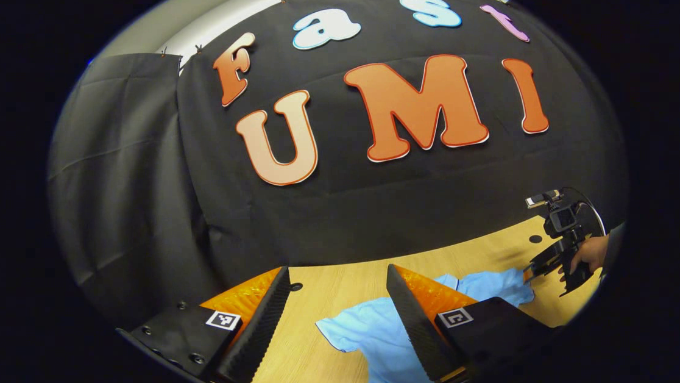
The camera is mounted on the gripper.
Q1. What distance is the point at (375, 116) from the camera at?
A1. 48.8 centimeters

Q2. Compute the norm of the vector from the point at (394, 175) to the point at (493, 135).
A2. 33.8 centimeters

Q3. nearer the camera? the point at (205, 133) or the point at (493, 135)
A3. the point at (493, 135)

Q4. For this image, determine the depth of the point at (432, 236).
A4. 59.5 centimeters

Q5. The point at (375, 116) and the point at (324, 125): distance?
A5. 14.7 centimeters

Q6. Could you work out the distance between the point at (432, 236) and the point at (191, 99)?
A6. 115.8 centimeters

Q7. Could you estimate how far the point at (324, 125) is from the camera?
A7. 52.7 centimeters

